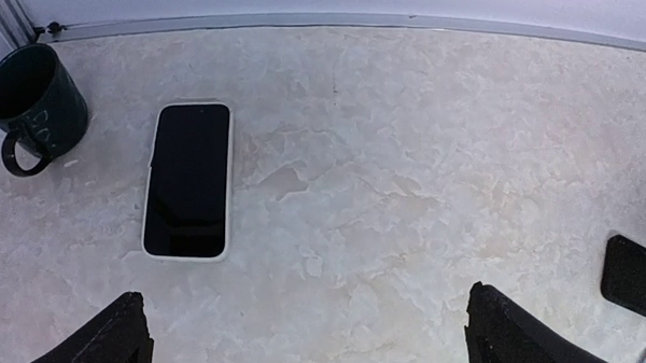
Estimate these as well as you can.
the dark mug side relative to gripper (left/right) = left
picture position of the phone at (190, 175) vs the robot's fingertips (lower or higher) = higher
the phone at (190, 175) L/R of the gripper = left
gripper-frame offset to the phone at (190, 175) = left: 9.9 cm, down: 9.3 cm, forward: 21.0 cm
